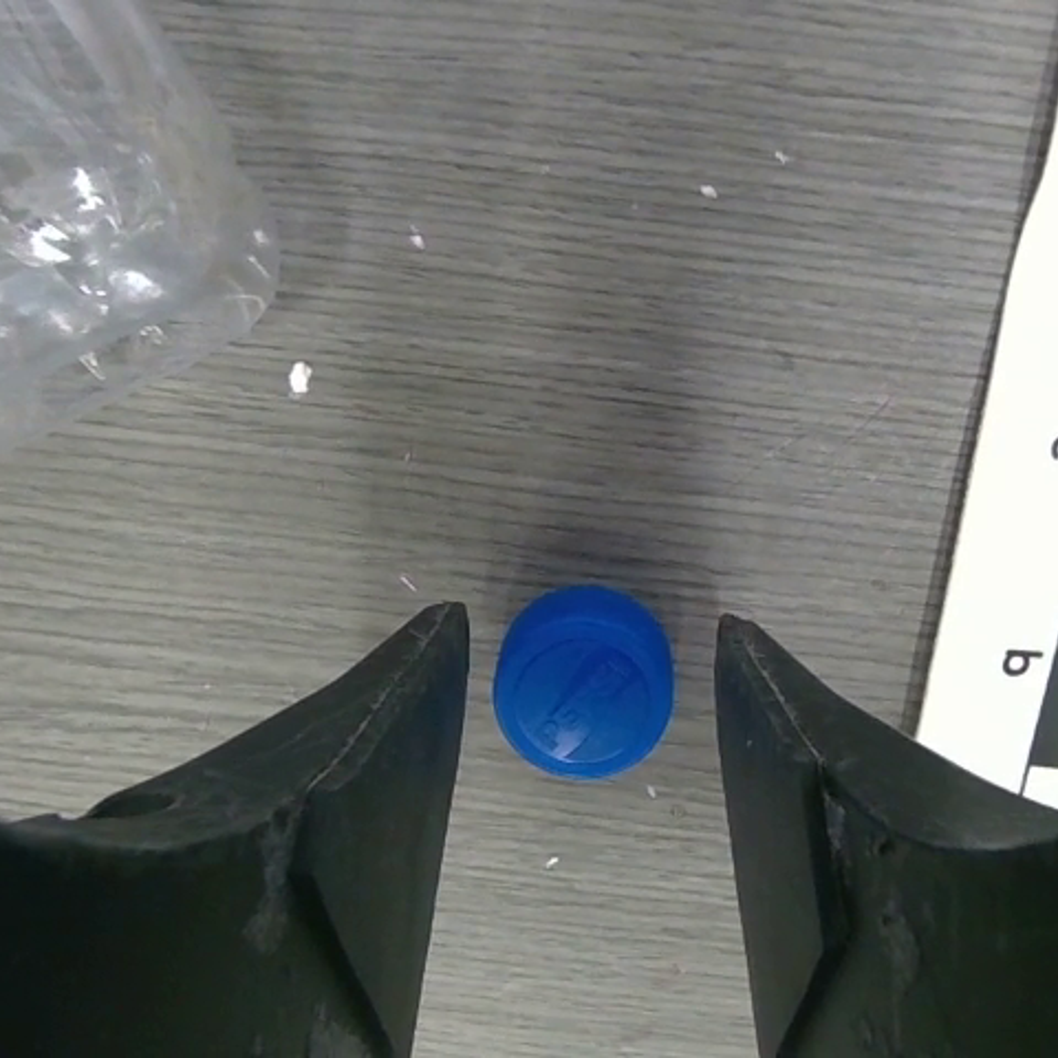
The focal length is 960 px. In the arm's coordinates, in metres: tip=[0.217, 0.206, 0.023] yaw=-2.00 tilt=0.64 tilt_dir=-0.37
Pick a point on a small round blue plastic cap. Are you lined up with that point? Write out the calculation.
Small round blue plastic cap: at (583, 662)
Spot straight below the gripper: (585, 639)
Error right in the picture ≈ 0.000 m
Error up in the picture ≈ -0.001 m
Picture right, in the arm's axes = (cos(yaw), sin(yaw)) = (cos(-2.00), sin(-2.00)) = (-0.416, -0.909)
Picture up, in the arm's axes = (-sin(yaw), cos(yaw)) = (0.909, -0.416)
Move = error right × picture right + error up × picture up = 0.000 × (-0.416, -0.909) + (-0.001) × (0.909, -0.416) = (-0.001, 0.000) m
Goal = tip + move = (0.217, 0.206) + (-0.001, 0.000) = (0.216, 0.206) m
Distance to move = √((-0.001)² + 0.000²) = 0.001 m
Lined up (within 0.02 m)? 0.001 < 0.02, so yes
